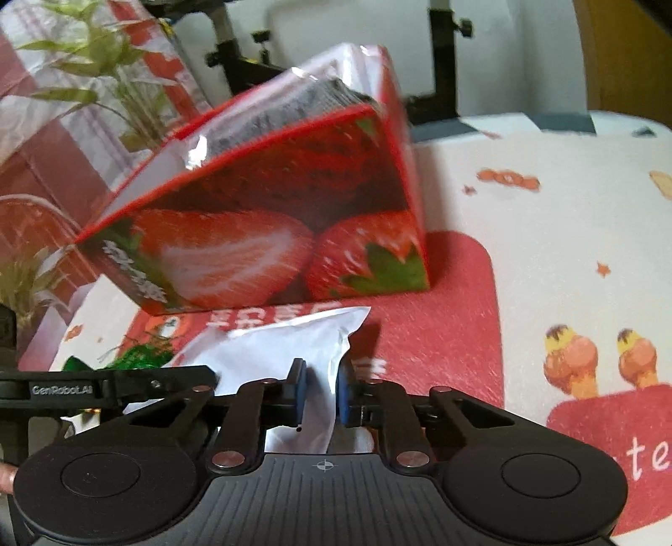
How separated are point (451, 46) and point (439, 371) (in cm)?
74.9

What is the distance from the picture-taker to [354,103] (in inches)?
7.41

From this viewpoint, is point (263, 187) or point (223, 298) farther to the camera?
point (223, 298)

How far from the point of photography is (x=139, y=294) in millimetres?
284

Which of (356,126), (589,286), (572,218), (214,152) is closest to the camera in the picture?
(356,126)

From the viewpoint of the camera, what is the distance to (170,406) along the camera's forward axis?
8.3cm

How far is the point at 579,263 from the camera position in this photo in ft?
0.52

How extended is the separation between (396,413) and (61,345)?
57.9cm

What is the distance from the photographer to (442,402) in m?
0.09

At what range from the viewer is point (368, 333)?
0.654ft

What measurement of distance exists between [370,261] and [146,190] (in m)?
0.29

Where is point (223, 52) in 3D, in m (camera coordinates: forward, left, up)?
(0.656, 0.280, 0.674)

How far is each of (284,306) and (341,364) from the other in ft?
0.39

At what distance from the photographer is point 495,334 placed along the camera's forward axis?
161 millimetres

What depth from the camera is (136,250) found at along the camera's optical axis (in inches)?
8.73

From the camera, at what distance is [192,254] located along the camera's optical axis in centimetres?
21.3

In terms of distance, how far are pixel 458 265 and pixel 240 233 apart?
0.479 ft

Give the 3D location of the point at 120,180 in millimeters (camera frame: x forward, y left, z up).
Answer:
(524, 421, 234)

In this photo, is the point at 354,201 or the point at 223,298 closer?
the point at 354,201

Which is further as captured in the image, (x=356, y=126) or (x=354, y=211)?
(x=354, y=211)

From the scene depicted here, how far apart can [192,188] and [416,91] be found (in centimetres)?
99.1

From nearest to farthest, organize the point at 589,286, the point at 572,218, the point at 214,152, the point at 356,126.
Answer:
the point at 356,126 < the point at 589,286 < the point at 572,218 < the point at 214,152

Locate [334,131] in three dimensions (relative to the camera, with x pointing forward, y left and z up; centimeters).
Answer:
(12.4, -0.5, 7.0)
